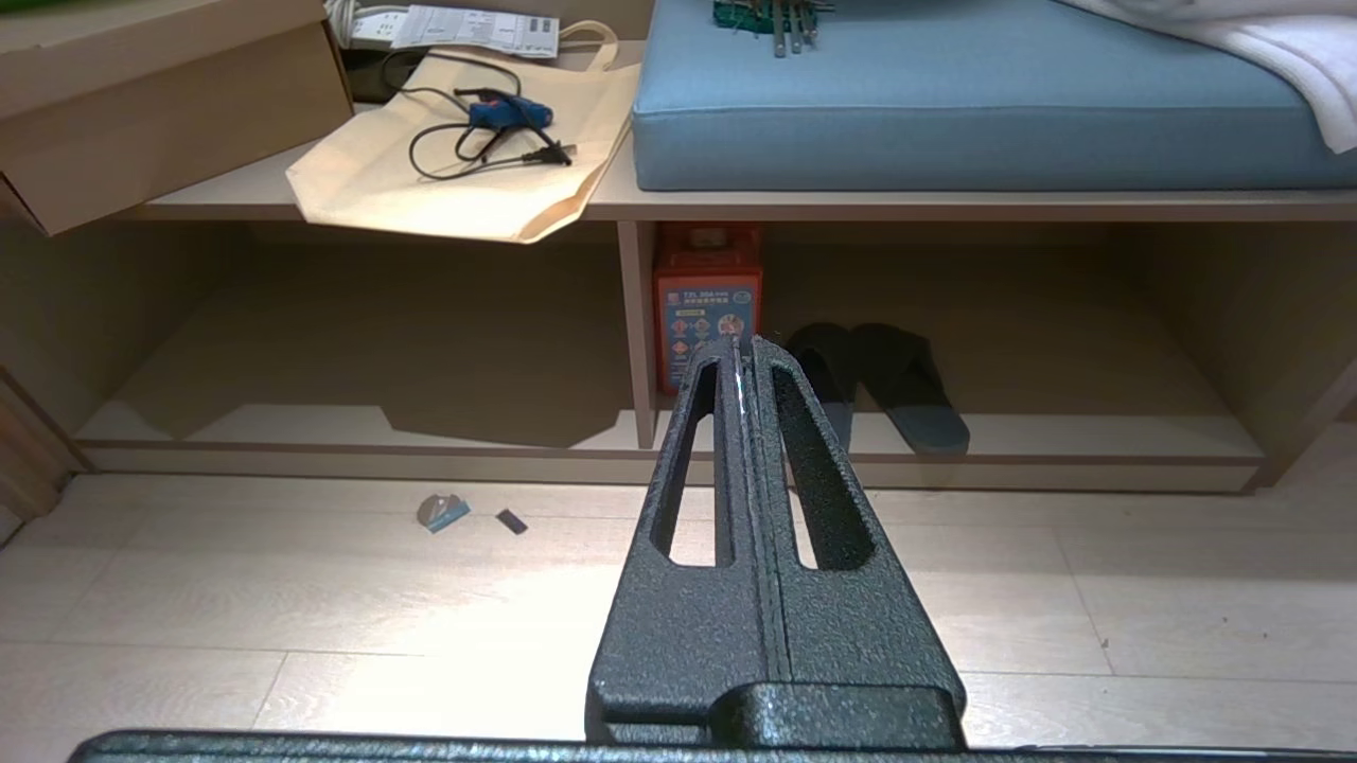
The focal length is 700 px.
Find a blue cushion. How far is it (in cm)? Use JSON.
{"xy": [954, 93], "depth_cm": 63.1}
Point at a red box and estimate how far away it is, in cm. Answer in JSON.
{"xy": [708, 268], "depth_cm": 87.0}
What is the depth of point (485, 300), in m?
1.126
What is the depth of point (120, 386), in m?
1.010
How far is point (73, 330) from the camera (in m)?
0.939
